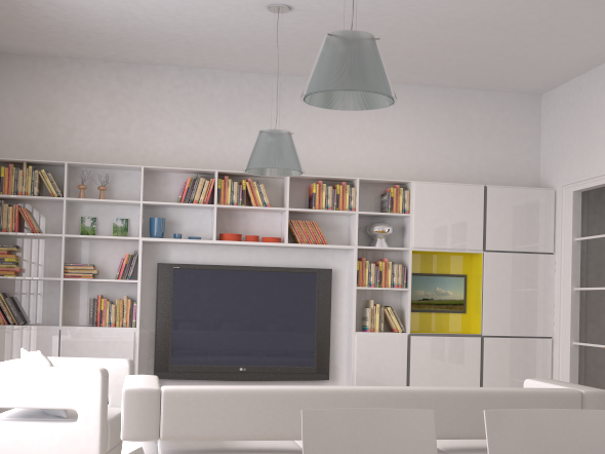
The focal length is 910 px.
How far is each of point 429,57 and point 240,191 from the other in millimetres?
2102

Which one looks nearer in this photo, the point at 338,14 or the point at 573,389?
the point at 573,389

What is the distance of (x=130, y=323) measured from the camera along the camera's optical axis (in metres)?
8.26

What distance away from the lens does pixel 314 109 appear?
9028 millimetres

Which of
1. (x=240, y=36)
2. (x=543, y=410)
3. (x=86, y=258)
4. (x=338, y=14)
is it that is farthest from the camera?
(x=86, y=258)

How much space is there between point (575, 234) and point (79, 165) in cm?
468

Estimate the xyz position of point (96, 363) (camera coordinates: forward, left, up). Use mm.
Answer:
(6599, 1487, -986)

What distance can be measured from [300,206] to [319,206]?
25 centimetres

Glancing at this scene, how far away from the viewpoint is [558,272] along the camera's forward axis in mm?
8849

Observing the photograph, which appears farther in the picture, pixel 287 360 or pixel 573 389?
pixel 287 360

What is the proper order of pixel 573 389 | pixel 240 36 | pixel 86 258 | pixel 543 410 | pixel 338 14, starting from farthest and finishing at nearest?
pixel 86 258 → pixel 240 36 → pixel 338 14 → pixel 573 389 → pixel 543 410

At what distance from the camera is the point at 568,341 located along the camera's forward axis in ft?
28.0

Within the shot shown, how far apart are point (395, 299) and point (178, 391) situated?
471 cm

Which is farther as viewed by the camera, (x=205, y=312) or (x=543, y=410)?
(x=205, y=312)

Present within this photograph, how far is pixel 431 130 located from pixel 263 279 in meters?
2.30

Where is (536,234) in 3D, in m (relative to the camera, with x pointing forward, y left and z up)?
(8.92, -2.32, -0.08)

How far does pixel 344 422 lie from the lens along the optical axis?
3112mm

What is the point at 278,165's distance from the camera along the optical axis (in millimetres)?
6639

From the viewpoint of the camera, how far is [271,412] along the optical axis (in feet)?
14.9

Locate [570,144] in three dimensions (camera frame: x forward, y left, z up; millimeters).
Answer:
(8738, -2588, 796)

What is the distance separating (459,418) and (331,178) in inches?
168

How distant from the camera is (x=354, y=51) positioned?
4215 millimetres

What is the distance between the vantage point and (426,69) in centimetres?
859
